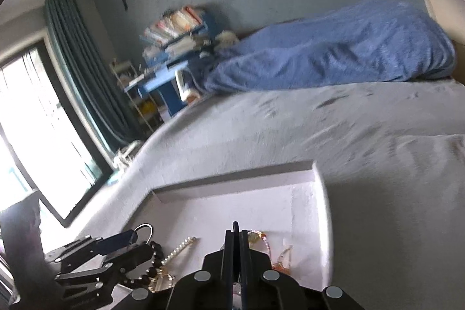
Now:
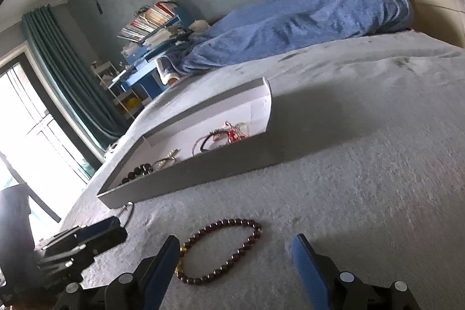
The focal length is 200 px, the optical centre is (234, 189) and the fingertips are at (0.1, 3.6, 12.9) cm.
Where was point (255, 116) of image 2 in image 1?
[298, 223]
